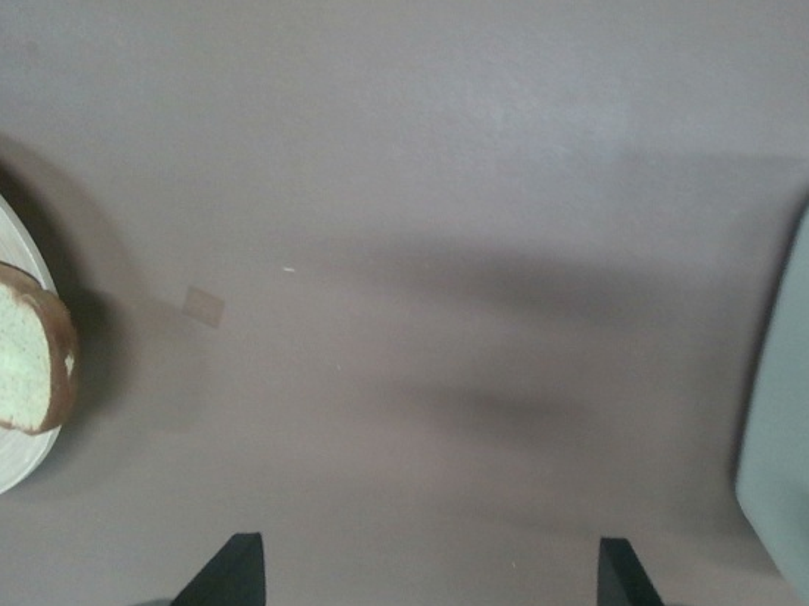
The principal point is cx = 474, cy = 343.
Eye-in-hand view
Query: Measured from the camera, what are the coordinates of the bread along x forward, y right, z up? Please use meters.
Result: (0.364, -0.283, 0.007)
